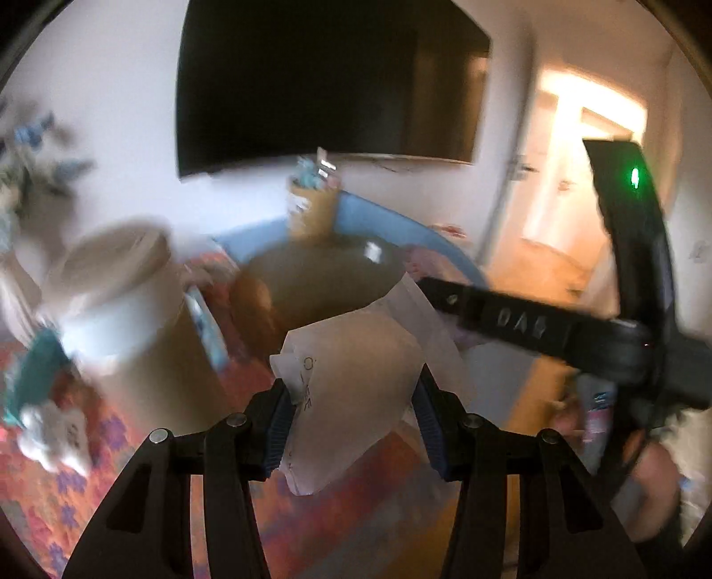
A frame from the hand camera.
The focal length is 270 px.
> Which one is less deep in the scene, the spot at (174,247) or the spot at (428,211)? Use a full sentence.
Of the spot at (174,247) and the spot at (428,211), the shallower in depth is the spot at (174,247).
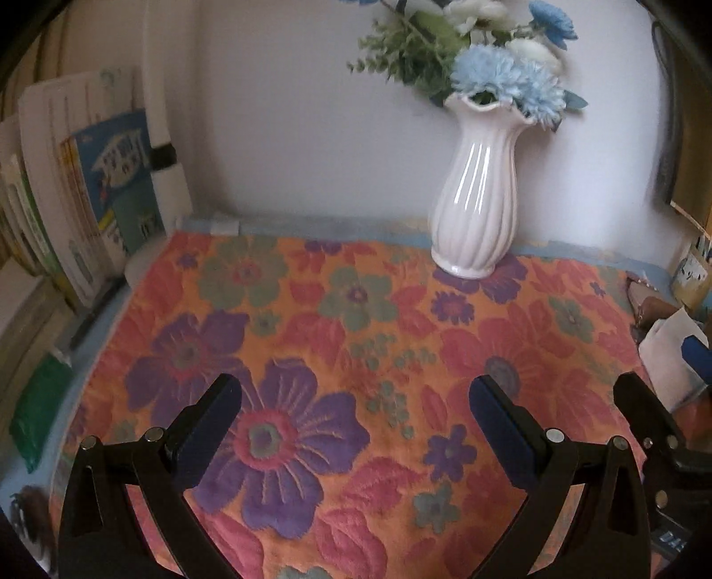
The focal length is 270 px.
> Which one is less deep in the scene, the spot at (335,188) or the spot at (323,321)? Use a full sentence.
Of the spot at (335,188) and the spot at (323,321), the shallower in depth is the spot at (323,321).
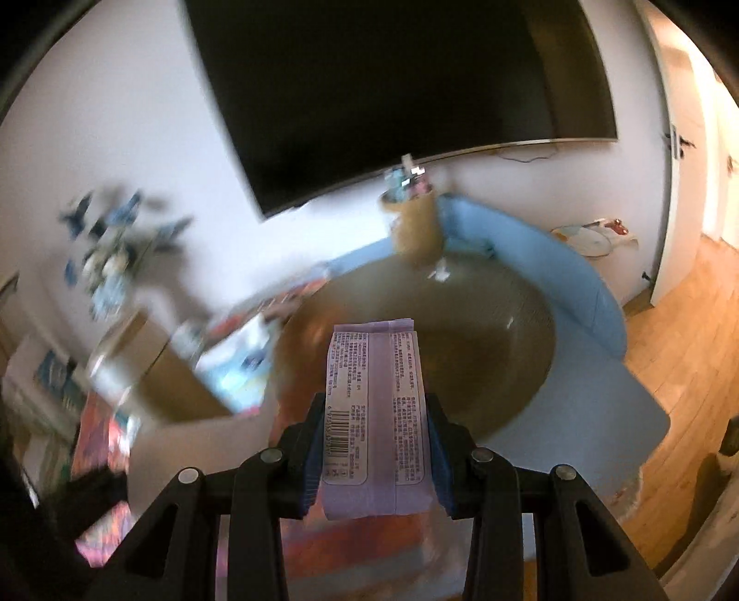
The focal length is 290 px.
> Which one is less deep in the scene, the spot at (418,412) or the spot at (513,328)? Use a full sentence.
Of the spot at (418,412) and the spot at (513,328), the shallower in depth is the spot at (418,412).
